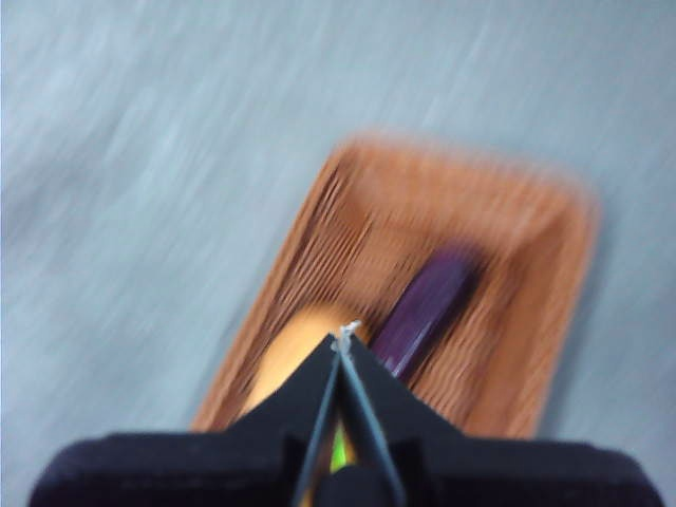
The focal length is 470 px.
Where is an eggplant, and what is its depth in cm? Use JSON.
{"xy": [435, 298], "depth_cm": 33.5}
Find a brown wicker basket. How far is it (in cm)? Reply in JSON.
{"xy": [386, 201], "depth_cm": 39.6}
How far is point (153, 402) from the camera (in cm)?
39.1
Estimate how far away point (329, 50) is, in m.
0.497
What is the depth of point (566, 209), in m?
0.319
